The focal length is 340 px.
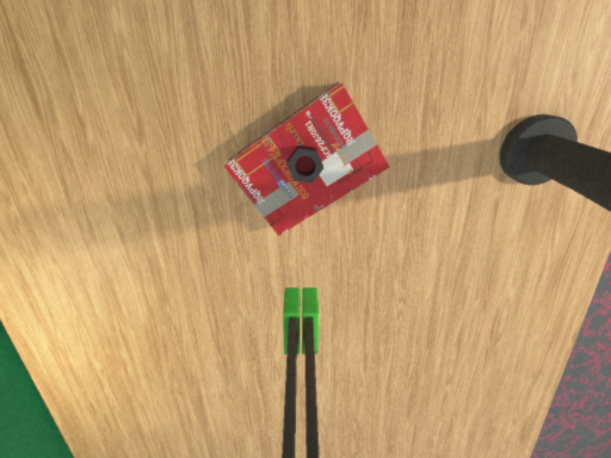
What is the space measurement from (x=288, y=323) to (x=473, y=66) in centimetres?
41.5

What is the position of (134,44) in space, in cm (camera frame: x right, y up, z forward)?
(-19.7, 21.2, 39.4)

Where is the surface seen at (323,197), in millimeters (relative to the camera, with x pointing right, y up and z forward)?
(24, 41, 442)

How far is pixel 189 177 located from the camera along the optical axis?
0.46 m

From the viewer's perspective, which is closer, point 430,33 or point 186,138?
point 430,33

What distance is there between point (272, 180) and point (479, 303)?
40.0 cm

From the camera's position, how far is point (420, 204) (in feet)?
1.60

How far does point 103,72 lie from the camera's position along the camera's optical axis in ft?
1.33

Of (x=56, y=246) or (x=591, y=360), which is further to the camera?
(x=591, y=360)

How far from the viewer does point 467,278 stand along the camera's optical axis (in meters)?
0.55

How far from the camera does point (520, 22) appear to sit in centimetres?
39.5

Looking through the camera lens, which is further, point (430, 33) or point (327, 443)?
point (327, 443)

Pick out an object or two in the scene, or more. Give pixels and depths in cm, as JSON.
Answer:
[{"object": "book", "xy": [334, 148], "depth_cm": 41.6}, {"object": "nut", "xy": [304, 174], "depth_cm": 41.5}]

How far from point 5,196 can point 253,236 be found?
1.111 ft

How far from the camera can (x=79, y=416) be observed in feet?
2.16

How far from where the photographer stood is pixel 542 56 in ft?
1.35

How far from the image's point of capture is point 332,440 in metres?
0.71

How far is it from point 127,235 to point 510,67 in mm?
552
